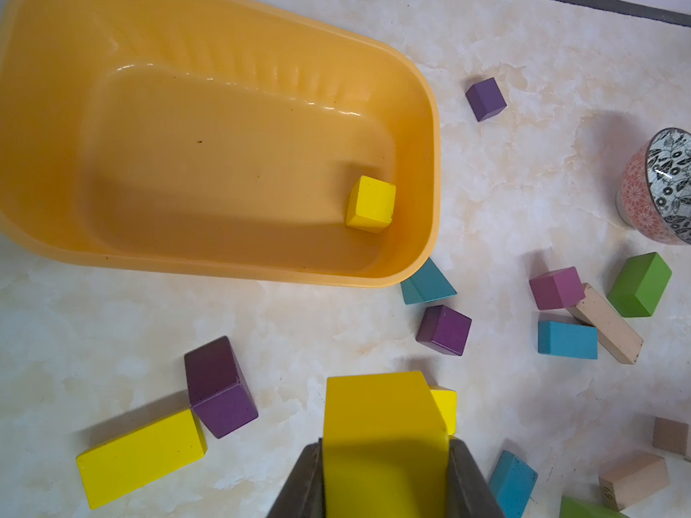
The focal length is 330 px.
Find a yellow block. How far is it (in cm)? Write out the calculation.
Pixel: (153, 451)
Edge pixels: (128, 433), (151, 481)
Apparent size = √((151 - 128)² + (481 - 433)²) = 53 px
Actual size ≈ 3.0 cm
Depth = focal length · actual size / apparent size = 330 · 3.0 / 53 = 18.7 cm
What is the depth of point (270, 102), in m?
0.26
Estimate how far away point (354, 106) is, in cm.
27.9
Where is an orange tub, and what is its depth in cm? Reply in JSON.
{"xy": [183, 123], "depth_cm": 24.0}
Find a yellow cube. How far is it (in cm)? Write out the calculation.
Pixel: (371, 206)
Edge pixels: (349, 199), (393, 210)
Apparent size = √((393 - 349)² + (210 - 199)²) = 45 px
Actual size ≈ 3.4 cm
Depth = focal length · actual size / apparent size = 330 · 3.4 / 45 = 24.9 cm
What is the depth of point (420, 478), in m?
0.08
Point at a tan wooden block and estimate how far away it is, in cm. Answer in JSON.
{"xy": [637, 477], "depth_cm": 31.5}
